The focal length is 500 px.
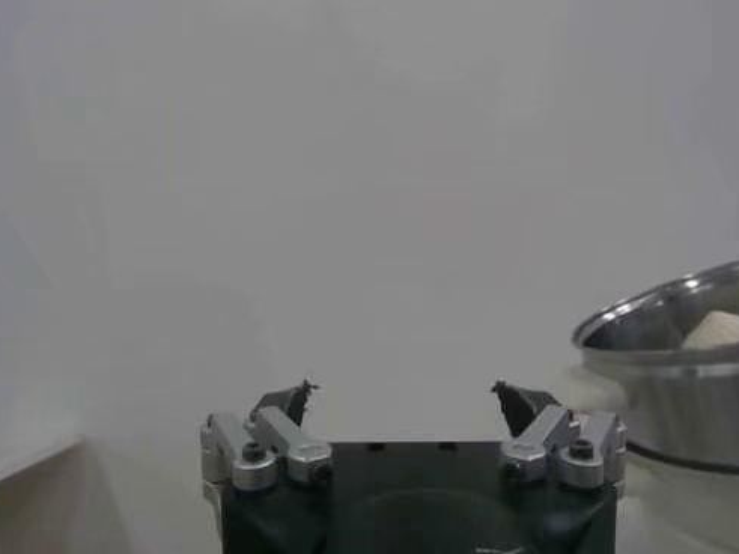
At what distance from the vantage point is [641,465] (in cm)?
31.9

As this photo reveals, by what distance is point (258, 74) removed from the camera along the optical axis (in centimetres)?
65.7

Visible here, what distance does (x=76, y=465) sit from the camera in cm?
70.2

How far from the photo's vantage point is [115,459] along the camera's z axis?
0.697 meters

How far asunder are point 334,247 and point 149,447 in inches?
15.08

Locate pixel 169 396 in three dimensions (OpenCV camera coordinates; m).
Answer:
(-0.277, 0.165, 0.686)

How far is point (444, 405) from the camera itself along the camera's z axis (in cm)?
65.9

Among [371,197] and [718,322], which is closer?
[718,322]

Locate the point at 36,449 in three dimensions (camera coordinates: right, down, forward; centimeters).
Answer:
(-44.4, 23.0, 66.0)

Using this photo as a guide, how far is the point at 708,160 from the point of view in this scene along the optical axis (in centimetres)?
63.9

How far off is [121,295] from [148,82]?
292mm

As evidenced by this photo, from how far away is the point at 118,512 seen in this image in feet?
2.298

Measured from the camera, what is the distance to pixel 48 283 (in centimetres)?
69.3

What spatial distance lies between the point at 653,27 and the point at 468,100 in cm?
25.9

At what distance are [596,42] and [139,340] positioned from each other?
729mm

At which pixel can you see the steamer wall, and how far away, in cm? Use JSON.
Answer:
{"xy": [736, 384], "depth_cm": 25.0}

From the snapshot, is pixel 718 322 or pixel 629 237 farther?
pixel 629 237
